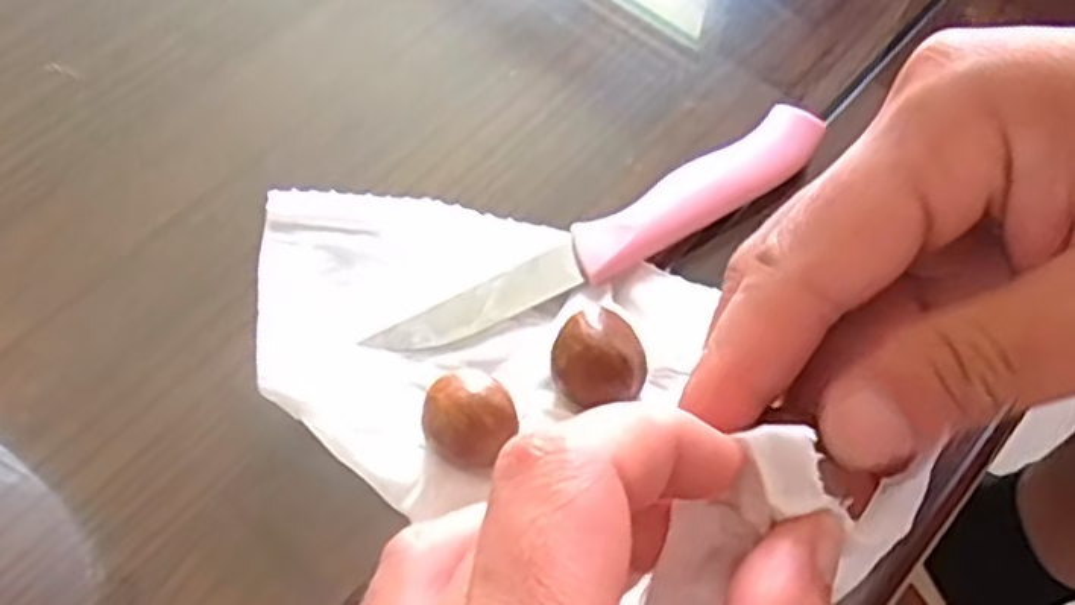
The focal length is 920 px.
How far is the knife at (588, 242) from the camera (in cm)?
25.3
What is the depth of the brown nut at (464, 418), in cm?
22.0
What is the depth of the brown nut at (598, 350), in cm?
23.0
